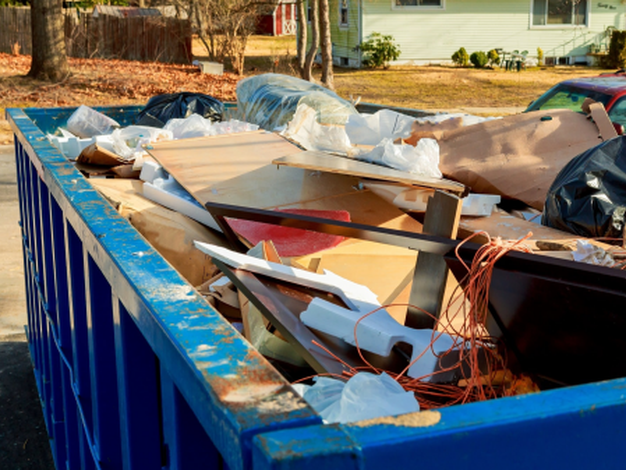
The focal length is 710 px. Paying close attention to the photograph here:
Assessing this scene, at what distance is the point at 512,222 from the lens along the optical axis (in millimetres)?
3174

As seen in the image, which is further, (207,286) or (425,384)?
(207,286)

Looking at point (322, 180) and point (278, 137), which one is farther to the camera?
point (278, 137)

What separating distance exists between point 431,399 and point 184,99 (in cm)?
444

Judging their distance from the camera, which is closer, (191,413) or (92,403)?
(191,413)

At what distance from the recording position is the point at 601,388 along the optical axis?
3.01ft

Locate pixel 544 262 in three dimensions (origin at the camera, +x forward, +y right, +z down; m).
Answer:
(1.57, 0.52, 0.06)

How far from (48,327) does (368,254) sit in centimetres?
144

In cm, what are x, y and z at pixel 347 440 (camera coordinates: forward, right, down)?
(80, 4, 23)

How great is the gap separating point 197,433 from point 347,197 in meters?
2.21

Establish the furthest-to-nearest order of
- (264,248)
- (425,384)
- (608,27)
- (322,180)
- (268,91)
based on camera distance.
1. (608,27)
2. (268,91)
3. (322,180)
4. (264,248)
5. (425,384)

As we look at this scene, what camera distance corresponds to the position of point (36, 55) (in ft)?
55.7

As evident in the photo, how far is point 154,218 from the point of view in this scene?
2962 mm

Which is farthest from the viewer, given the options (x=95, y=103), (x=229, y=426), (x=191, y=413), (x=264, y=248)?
(x=95, y=103)

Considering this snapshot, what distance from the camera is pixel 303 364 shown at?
1.94 m

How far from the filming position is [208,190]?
10.6ft

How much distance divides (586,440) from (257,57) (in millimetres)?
25237

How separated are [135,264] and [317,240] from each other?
4.34 feet

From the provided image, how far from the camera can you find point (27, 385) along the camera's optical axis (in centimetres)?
407

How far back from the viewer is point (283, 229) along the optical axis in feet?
9.34

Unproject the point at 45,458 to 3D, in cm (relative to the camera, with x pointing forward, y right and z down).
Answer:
(340, -125, 105)

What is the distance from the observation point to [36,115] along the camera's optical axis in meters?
5.43

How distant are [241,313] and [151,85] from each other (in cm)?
1644
